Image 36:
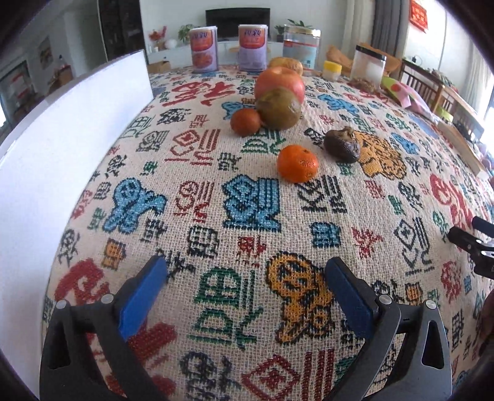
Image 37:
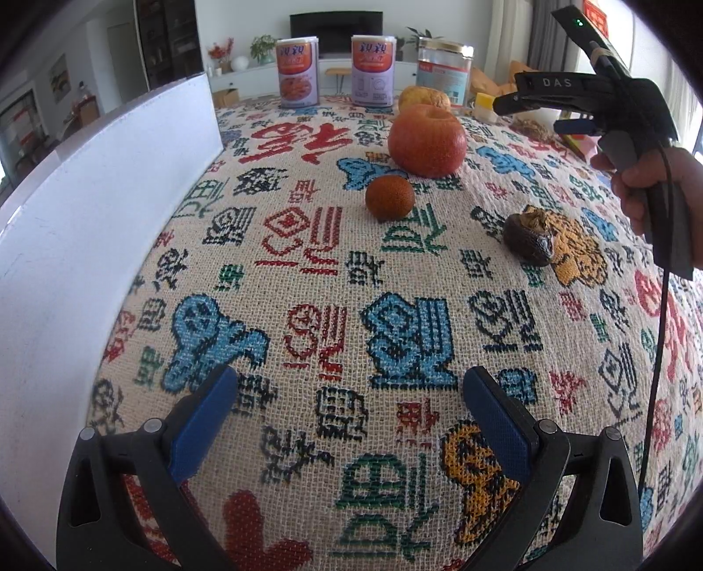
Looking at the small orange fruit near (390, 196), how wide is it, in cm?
3.2 cm
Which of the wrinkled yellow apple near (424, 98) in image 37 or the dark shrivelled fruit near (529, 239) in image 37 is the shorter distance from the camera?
the dark shrivelled fruit
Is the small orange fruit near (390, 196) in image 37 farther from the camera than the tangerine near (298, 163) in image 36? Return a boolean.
true
